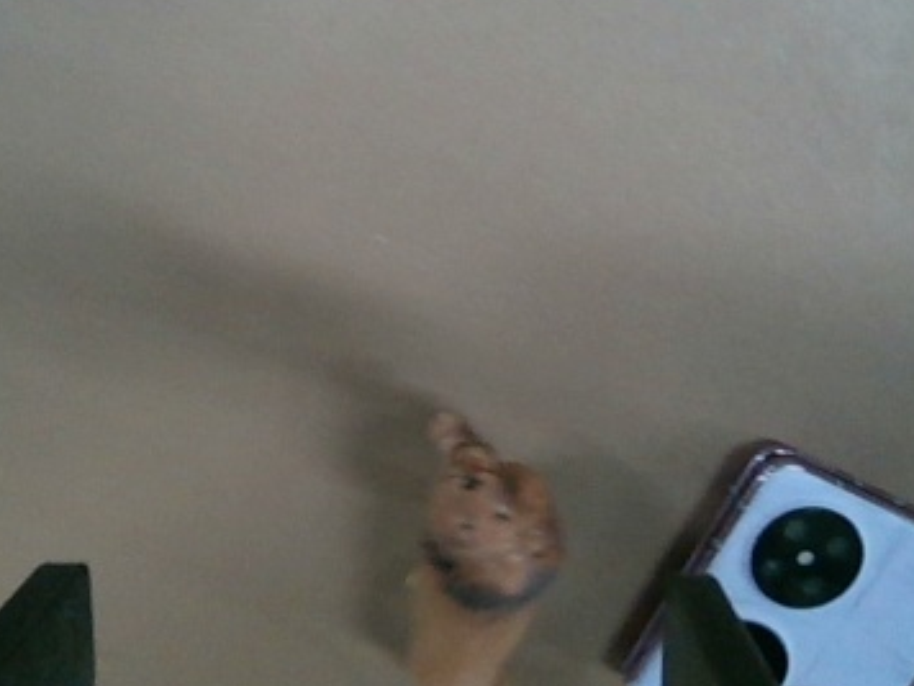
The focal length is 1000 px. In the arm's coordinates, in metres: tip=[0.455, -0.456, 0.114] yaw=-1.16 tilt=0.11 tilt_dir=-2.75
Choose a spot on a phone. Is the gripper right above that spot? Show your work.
Phone: at (848, 581)
Where the gripper would land: (405, 400)
Gap right in the picture ~ 0.123 m
Gap up in the picture ~ -0.051 m
Picture right, in the arm's axes = (cos(yaw), sin(yaw)) = (cos(-1.16), sin(-1.16)) = (0.399, -0.917)
Picture up, in the arm's axes = (-sin(yaw), cos(yaw)) = (0.917, 0.399)
Move = gap right * picture right + gap up * picture up = 0.123 * (0.399, -0.917) + (-0.051) * (0.917, 0.399) = (0.002, -0.133) m
New position = tip + move = (0.455, -0.456) + (0.002, -0.133) = (0.457, -0.589) m
Length of the move = sqrt(0.002**2 + (-0.133)**2) = 0.133 m
Lined up (within 0.02 m)? 0.133 >= 0.02, so no
